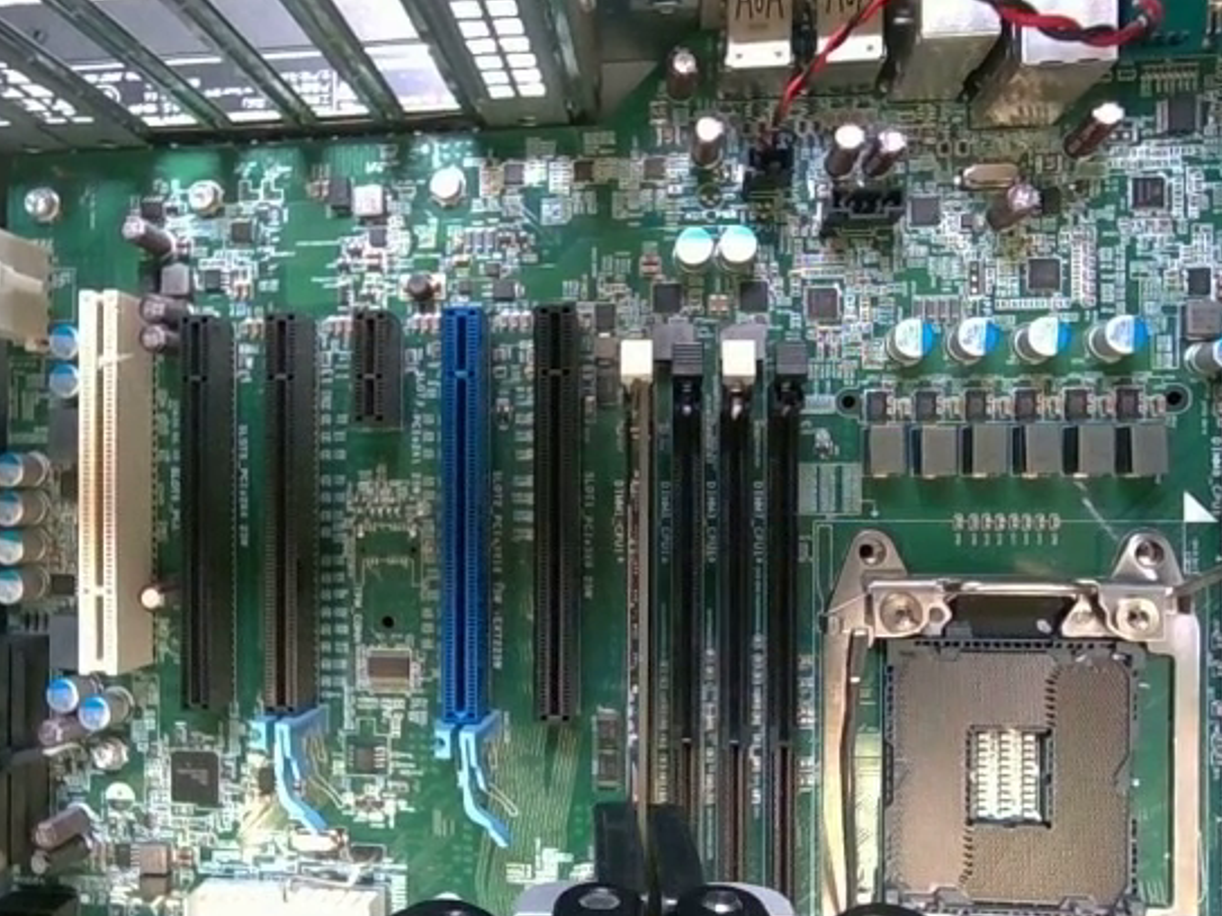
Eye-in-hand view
Let me know the depth of the ram. Measure in mm.
197 millimetres or so.

Let me know the depth of the open processor socket. Measure in mm.
187 millimetres or so.

will need to grip the open processor socket, how wide is it
Measure in mm.
Something like 47 millimetres.

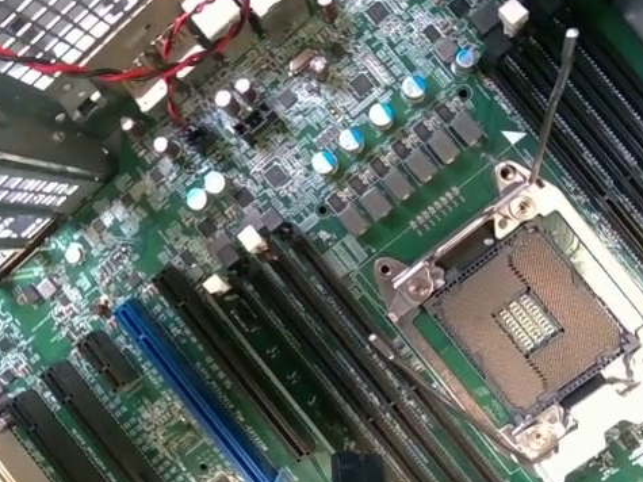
Let me know the depth of the square metal processor socket. Measure in mm.
197 millimetres or so.

Let me know the depth of the green motherboard. Measure in mm.
193 millimetres or so.

will need to grip the square metal processor socket, how wide is it
Measure in mm.
Something like 49 millimetres.

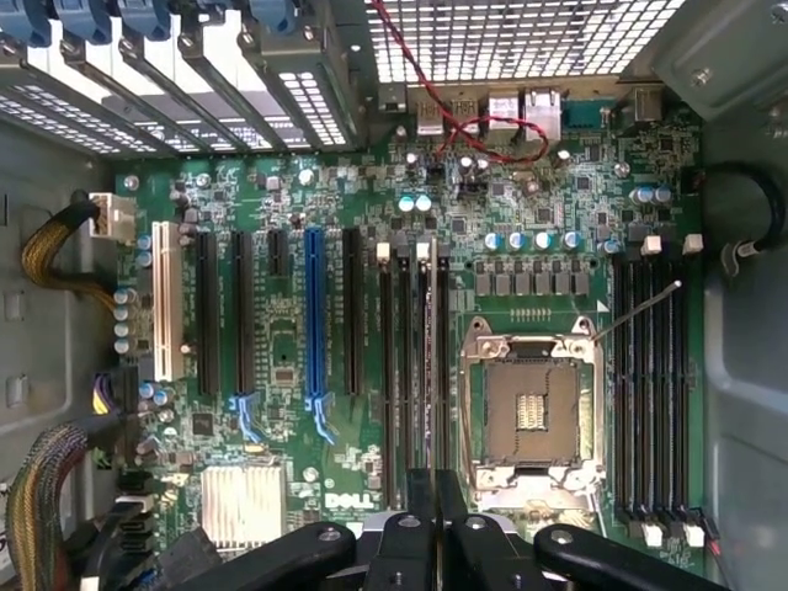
Let me know the depth of the CPU socket. Measure in mm.
262 millimetres or so.

Let me know the depth of the finned heat sink. Measure in mm.
264 millimetres or so.

will need to grip the CPU socket, how wide is it
Measure in mm.
Something like 78 millimetres.

